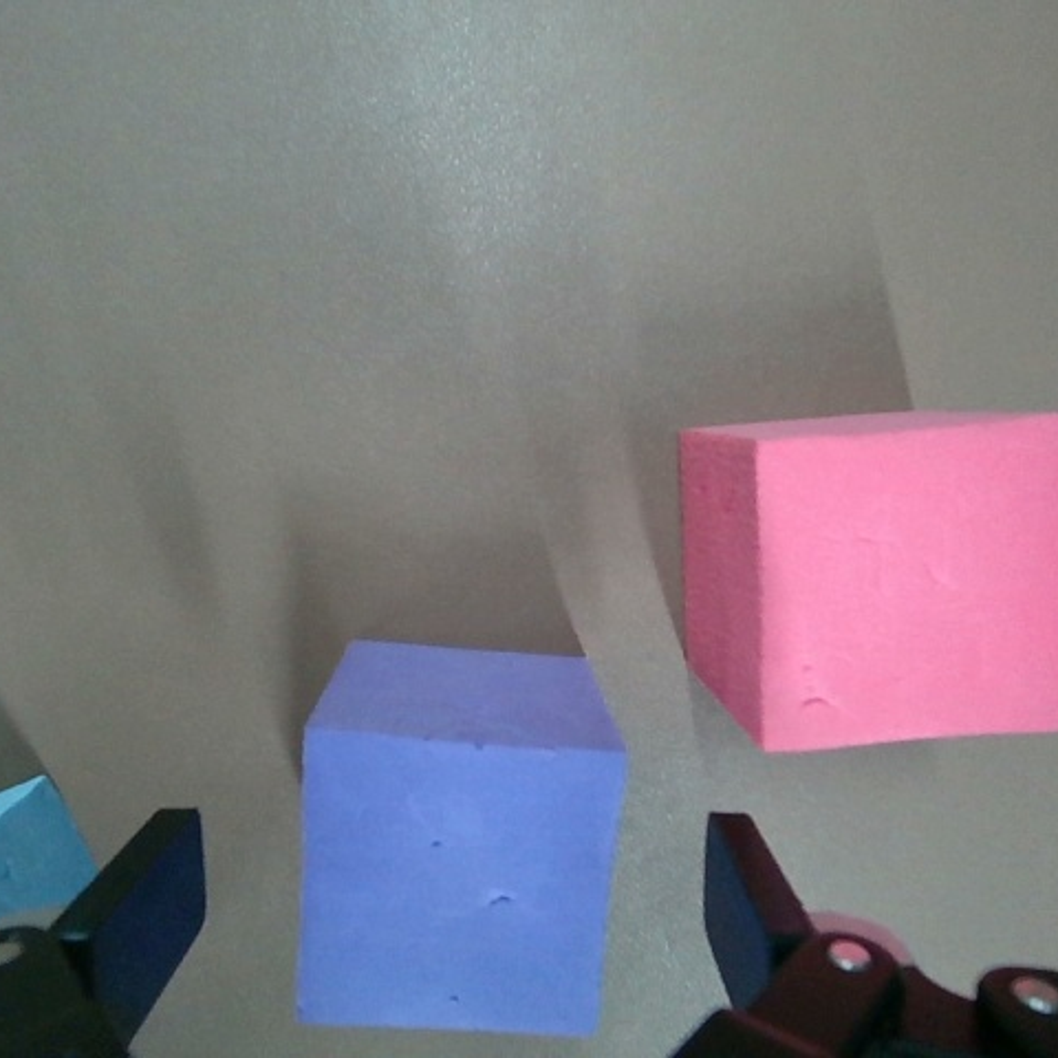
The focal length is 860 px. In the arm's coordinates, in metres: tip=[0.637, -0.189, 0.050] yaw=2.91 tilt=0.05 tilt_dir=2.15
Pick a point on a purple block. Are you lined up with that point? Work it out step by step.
Purple block: pixel (463, 770)
Spot straight below the gripper: (453, 861)
Error right in the image ≈ 0.002 m
Error up in the image ≈ 0.020 m
Image right, in the arm's axes = (cos(yaw), sin(yaw)) = (cos(2.91), sin(2.91)) = (-0.973, 0.230)
Image up, in the arm's axes = (-sin(yaw), cos(yaw)) = (-0.230, -0.973)
Move = error right × image right + error up × image up = 0.002 × (-0.973, 0.230) + 0.020 × (-0.230, -0.973) = (-0.007, -0.019) m
Goal = tip + move = (0.637, -0.189) + (-0.007, -0.019) = (0.630, -0.208) m
Distance to move = √((-0.007)² + (-0.019)²) = 0.02025 m
Lined up (within 0.02 m)? 0.02025 ≥ 0.02, so no
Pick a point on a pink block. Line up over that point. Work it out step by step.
Pink block: pixel (880, 560)
Spot straight below the gripper: (453, 861)
Error right in the image ≈ 0.079 m
Error up in the image ≈ 0.057 m
Image right, in the arm's axes = (cos(yaw), sin(yaw)) = (cos(2.91), sin(2.91)) = (-0.973, 0.230)
Image up, in the arm's axes = (-sin(yaw), cos(yaw)) = (-0.230, -0.973)
Move = error right × image right + error up × image up = 0.079 × (-0.973, 0.230) + 0.057 × (-0.230, -0.973) = (-0.090, -0.037) m
Goal = tip + move = (0.637, -0.189) + (-0.090, -0.037) = (0.547, -0.226) m
Distance to move = √((-0.090)² + (-0.037)²) = 0.097 m
Lined up before moving (within 0.02 m)? 0.097 ≥ 0.02, so no
